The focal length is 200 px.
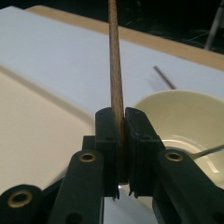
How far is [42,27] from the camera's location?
1.671 ft

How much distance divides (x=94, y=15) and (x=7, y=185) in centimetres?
163.1

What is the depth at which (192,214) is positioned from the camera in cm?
4.9

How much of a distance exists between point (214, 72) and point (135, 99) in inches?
6.34

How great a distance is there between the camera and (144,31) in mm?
1925

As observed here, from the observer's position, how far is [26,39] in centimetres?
46.3

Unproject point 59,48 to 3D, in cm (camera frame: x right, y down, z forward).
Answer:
(-11.3, -13.5, 42.8)

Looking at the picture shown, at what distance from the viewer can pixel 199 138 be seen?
228 millimetres

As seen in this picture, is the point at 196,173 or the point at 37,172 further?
the point at 37,172

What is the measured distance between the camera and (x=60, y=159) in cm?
23.6

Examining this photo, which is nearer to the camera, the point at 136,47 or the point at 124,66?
the point at 124,66

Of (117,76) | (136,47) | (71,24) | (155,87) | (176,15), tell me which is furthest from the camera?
(176,15)

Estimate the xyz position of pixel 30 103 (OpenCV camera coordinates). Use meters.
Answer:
(-0.125, -0.014, 0.303)

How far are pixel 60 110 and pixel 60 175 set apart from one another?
0.10 meters

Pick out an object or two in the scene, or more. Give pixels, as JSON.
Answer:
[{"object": "chopstick", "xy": [114, 61]}]

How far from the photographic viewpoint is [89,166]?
0.07m

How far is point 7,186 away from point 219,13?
1674 mm

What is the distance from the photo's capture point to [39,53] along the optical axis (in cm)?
41.6
